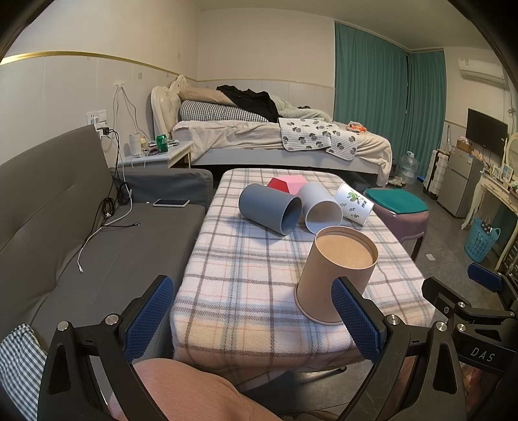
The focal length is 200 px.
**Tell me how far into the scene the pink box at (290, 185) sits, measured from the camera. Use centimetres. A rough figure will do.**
41 cm

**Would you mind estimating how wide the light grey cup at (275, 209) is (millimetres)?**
66 mm

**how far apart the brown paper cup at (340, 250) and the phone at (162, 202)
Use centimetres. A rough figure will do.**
86 cm

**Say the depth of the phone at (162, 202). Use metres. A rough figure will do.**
0.87 m

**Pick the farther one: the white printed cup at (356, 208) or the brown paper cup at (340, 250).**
The white printed cup

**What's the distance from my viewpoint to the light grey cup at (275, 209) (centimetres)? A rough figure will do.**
32 cm

